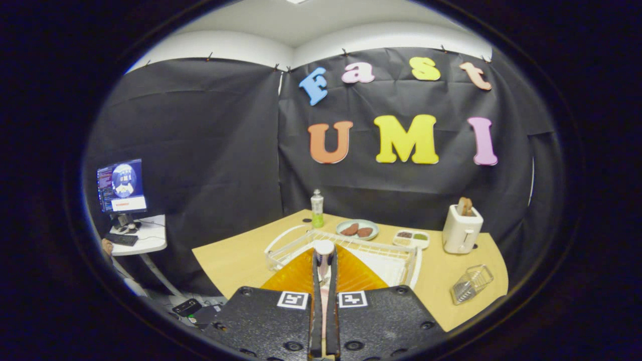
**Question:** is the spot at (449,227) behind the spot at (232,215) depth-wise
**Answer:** nope

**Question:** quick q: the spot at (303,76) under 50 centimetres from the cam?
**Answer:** nope

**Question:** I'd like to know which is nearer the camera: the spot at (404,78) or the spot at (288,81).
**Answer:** the spot at (404,78)

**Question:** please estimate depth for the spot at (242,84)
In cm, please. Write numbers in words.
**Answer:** seventy-nine centimetres

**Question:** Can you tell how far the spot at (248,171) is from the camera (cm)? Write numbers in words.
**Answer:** ninety-six centimetres

